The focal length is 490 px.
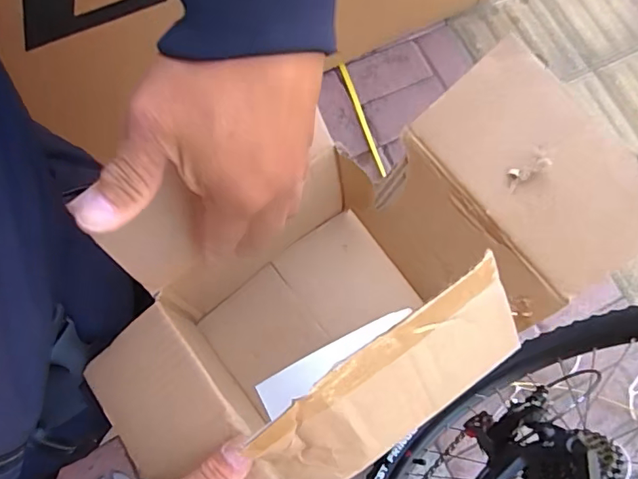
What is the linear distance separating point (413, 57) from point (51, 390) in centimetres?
102.4

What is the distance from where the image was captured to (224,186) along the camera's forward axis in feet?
0.783

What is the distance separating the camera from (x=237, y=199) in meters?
0.244

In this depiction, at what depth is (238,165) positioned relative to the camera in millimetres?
233

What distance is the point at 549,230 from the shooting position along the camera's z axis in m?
0.339

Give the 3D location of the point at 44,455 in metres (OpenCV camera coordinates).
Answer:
(-0.201, 0.157, 0.325)

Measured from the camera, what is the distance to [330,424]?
26.6cm

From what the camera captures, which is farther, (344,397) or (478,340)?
(478,340)

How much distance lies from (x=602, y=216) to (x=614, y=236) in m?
0.014

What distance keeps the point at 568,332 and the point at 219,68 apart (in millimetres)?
785

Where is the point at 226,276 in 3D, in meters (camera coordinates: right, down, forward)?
(-0.083, 0.034, 0.423)

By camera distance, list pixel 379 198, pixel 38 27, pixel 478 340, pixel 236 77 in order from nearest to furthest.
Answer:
pixel 236 77
pixel 478 340
pixel 379 198
pixel 38 27

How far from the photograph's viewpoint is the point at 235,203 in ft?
0.808

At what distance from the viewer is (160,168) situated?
229mm

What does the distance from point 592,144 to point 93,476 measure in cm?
84.2

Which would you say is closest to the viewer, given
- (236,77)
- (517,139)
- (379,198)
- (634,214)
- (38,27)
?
(236,77)

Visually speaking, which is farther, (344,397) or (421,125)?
(421,125)

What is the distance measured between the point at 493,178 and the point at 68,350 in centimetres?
32.6

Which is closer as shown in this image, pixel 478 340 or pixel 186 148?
pixel 186 148

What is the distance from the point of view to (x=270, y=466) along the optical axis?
0.295 metres

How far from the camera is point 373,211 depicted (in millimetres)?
419

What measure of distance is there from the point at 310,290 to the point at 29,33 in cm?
50.4

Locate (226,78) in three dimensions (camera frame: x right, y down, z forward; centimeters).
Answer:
(-4.1, -6.7, 21.2)
